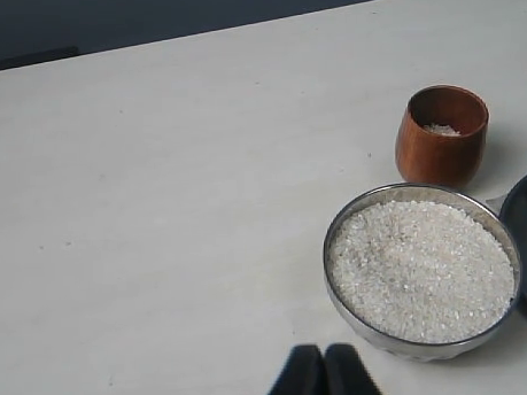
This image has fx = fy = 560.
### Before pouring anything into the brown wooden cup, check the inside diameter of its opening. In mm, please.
66mm

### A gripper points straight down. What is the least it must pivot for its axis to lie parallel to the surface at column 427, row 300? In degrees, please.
80 deg

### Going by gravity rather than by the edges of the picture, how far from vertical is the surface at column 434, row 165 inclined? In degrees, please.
3 deg

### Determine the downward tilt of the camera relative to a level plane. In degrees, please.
49 deg

